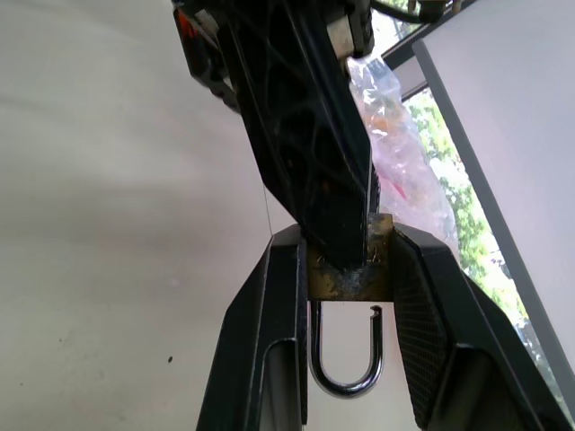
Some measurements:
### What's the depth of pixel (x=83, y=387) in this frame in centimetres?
16.3cm

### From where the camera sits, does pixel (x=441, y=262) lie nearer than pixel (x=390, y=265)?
yes

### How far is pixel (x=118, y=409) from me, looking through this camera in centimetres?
17.0cm

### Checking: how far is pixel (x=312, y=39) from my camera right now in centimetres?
8.1cm

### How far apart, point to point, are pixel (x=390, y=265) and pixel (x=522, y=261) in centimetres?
71.2cm

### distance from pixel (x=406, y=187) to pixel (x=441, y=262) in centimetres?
42.4cm

